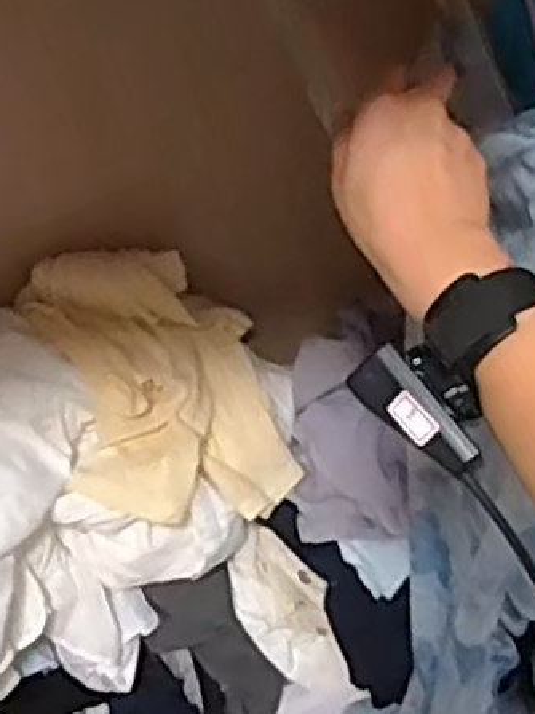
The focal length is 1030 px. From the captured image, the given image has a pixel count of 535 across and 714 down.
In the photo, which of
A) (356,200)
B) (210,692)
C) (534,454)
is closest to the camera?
(534,454)

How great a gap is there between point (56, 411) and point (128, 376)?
0.232 ft

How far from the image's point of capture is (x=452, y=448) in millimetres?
464

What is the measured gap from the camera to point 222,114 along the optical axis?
955mm

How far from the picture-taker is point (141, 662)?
0.97 meters

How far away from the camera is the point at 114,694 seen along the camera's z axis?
95.6 cm

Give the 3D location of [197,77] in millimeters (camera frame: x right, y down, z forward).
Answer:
(-64, -253, 939)

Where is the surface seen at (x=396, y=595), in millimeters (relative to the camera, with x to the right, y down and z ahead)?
(115, 213, 917)

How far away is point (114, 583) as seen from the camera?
935 mm

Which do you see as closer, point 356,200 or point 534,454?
point 534,454

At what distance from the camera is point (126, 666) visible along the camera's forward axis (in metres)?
0.95

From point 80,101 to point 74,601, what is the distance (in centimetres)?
45.7

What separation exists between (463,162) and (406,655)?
1.796 feet

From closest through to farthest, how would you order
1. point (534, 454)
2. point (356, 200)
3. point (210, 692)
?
point (534, 454) < point (356, 200) < point (210, 692)

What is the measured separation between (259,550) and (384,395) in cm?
54.6

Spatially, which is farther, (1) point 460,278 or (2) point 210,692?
(2) point 210,692

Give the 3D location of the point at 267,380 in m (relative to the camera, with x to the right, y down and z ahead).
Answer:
(0.000, 0.025, 1.035)

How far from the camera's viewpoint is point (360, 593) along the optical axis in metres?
0.95

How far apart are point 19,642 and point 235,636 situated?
21.9 centimetres

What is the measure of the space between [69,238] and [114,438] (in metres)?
0.22

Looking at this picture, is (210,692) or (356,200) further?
(210,692)

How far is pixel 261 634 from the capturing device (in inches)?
38.45

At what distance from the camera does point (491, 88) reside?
0.69 metres
